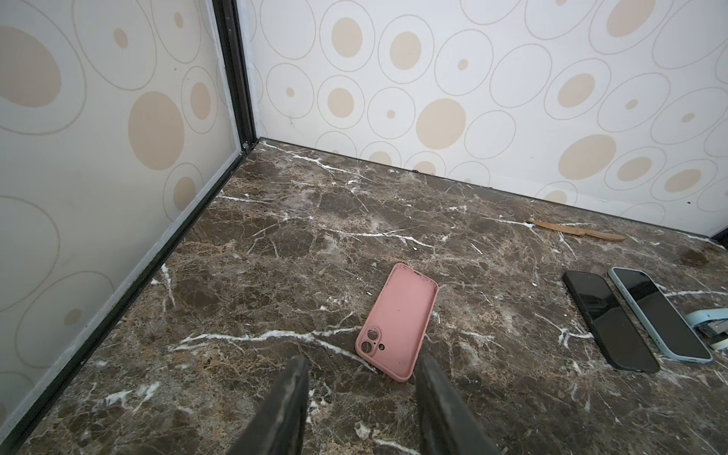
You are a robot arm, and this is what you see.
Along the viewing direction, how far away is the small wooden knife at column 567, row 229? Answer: 535 mm
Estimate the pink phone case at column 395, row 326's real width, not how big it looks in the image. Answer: 75 mm
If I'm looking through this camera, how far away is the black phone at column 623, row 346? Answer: 368 mm
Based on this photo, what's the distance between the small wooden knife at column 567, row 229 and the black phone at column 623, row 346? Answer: 235 mm
